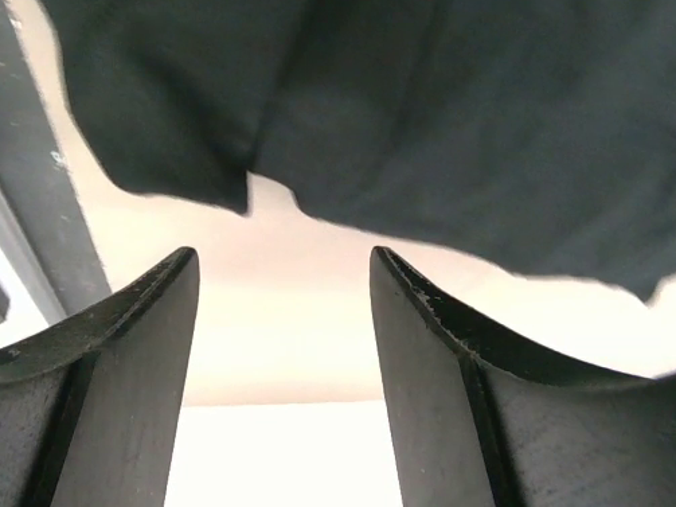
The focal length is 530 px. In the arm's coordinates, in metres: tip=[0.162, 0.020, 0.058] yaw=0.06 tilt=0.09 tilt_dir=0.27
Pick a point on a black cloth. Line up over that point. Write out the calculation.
Black cloth: pixel (467, 53)
Where the gripper would land: (272, 146)
Error right in the image ≈ 0.057 m
Error up in the image ≈ 0.037 m
Image right, in the arm's axes = (cos(yaw), sin(yaw)) = (cos(0.06), sin(0.06)) = (0.998, 0.060)
Image up, in the arm's axes = (-sin(yaw), cos(yaw)) = (-0.060, 0.998)
Move = error right · image right + error up · image up = 0.057 · (0.998, 0.060) + 0.037 · (-0.060, 0.998) = (0.055, 0.040) m
Goal = tip + move = (0.162, 0.020) + (0.055, 0.040) = (0.217, 0.060) m
Length of the move = √(0.055² + 0.040²) = 0.068 m
Lined up before moving (within 0.02 m)? 0.068 ≥ 0.02, so no
